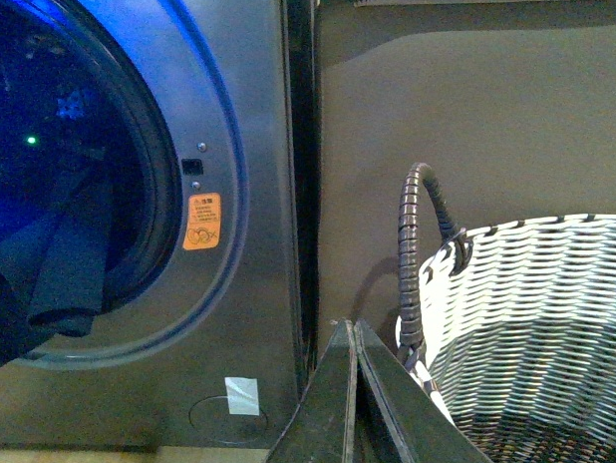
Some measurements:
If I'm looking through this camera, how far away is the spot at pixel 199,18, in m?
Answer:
I'd say 0.297 meters.
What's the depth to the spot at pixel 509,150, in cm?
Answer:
Around 35.3 centimeters.
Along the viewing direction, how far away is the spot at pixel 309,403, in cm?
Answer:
The spot at pixel 309,403 sits about 6.9 centimeters away.
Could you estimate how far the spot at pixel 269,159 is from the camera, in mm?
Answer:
Approximately 353 millimeters.
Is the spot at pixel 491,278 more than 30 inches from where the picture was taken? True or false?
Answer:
false
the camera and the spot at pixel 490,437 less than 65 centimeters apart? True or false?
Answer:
true
